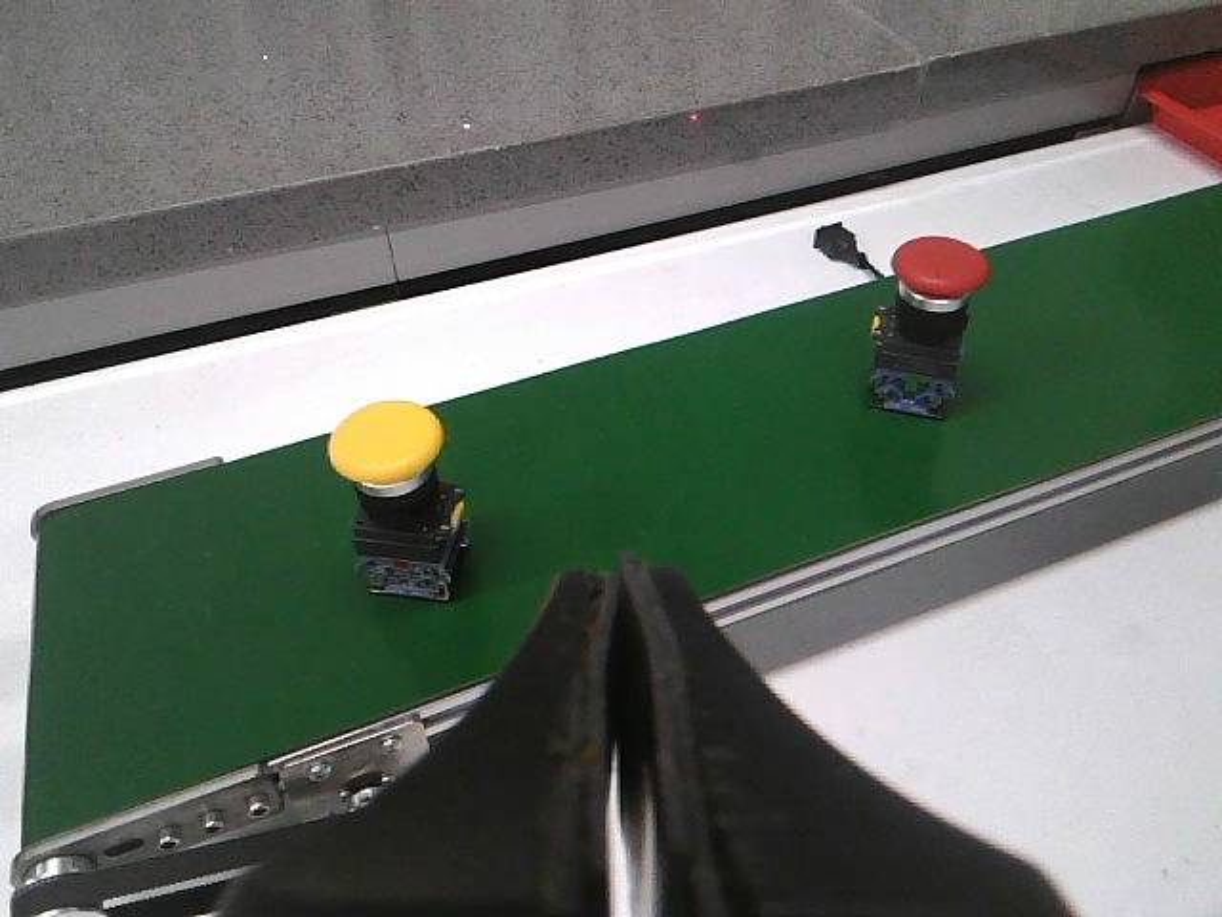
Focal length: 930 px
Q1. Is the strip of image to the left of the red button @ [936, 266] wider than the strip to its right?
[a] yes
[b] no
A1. a

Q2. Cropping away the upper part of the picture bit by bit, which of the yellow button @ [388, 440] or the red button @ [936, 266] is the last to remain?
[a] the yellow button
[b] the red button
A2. a

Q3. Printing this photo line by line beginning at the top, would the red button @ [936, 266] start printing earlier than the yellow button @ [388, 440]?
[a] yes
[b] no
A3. a

